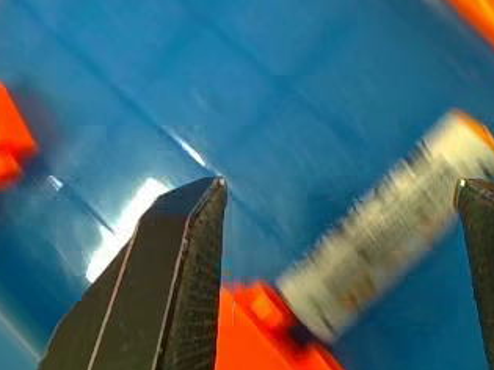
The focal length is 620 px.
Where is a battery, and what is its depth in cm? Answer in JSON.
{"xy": [394, 224], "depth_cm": 12.1}
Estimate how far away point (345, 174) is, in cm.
13.4
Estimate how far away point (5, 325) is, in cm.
14.4
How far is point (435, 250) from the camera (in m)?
0.123
